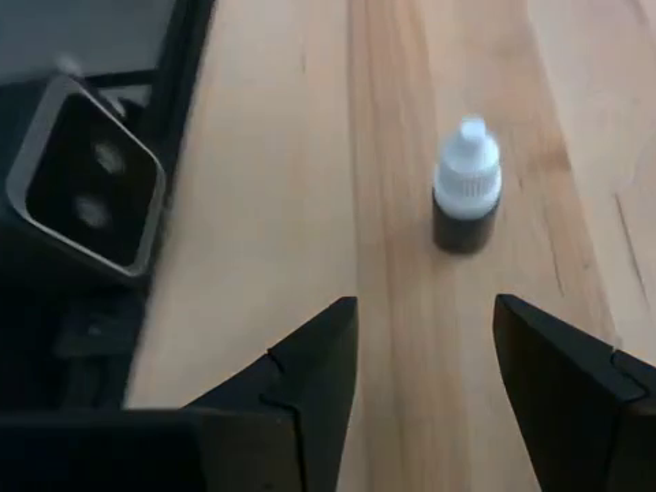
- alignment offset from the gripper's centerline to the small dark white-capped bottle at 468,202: right: 0.8 centimeters, up: 2.6 centimeters
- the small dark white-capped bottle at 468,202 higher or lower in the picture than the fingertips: higher
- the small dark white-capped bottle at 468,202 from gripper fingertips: 3.0 centimeters
